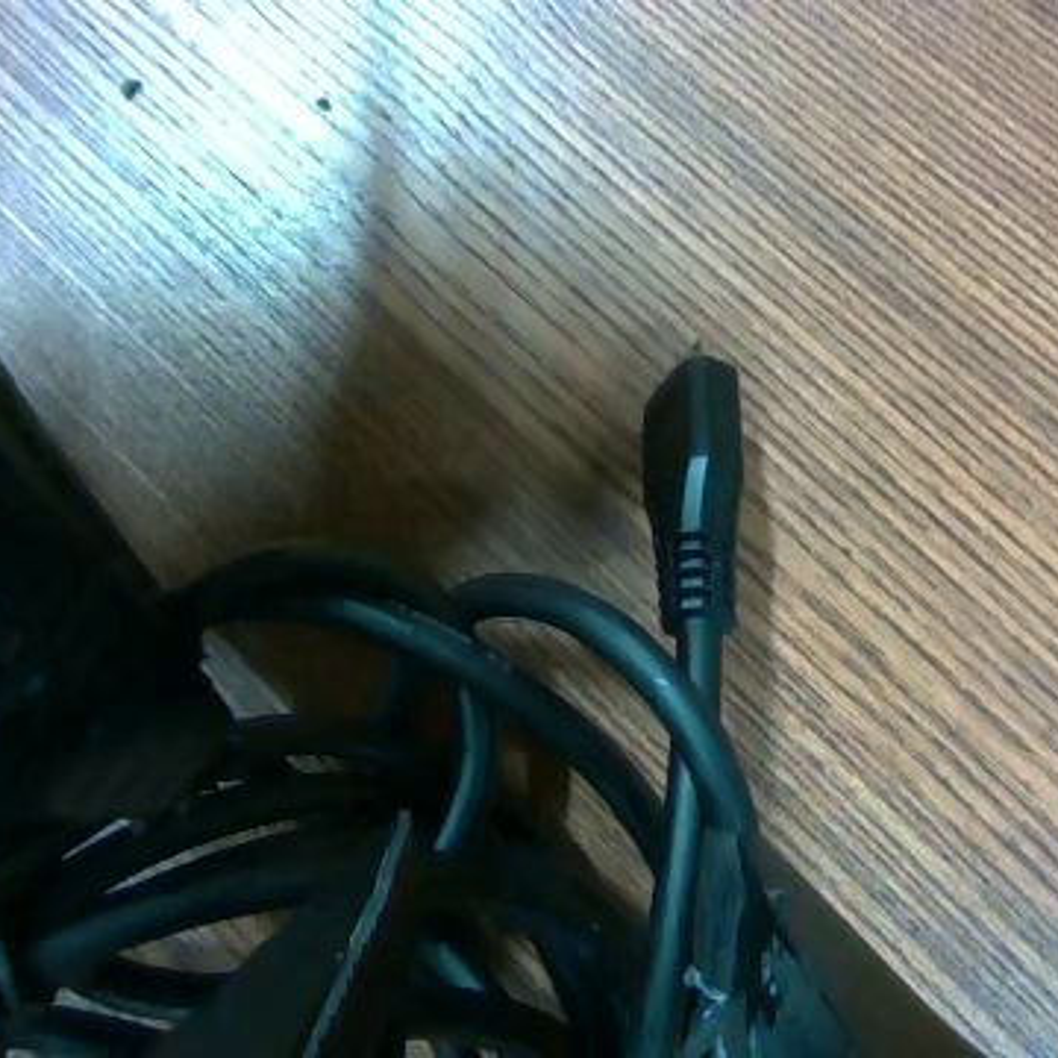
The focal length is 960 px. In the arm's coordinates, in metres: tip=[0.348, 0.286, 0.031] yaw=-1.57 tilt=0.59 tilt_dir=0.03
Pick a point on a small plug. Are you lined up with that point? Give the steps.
Small plug: at (692, 409)
Where the gripper would land: (575, 816)
Error right in the image ≈ 0.015 m
Error up in the image ≈ 0.054 m
Image right, in the arm's axes = (cos(yaw), sin(yaw)) = (cos(-1.57), sin(-1.57)) = (0.001, -1.000)
Image up, in the arm's axes = (-sin(yaw), cos(yaw)) = (1.000, 0.001)
Move = error right * image right + error up * image up = 0.015 * (0.001, -1.000) + 0.054 * (1.000, 0.001) = (0.054, -0.015) m
Target = tip + move = (0.348, 0.286) + (0.054, -0.015) = (0.402, 0.271) m
Length of the move = sqrt(0.054^2 + (-0.015)^2) = 0.056 m
Lined up (within 0.02 m)? 0.056 >= 0.02, so no
